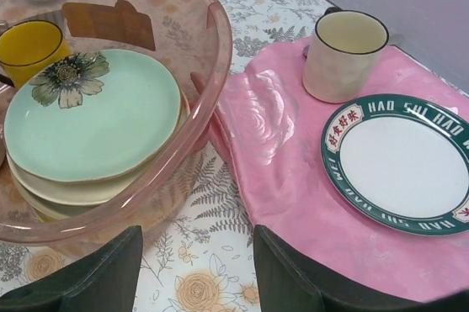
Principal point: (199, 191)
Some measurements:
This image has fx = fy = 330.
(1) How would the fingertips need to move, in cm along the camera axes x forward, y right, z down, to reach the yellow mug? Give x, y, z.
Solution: (28.3, -22.0, -21.3)
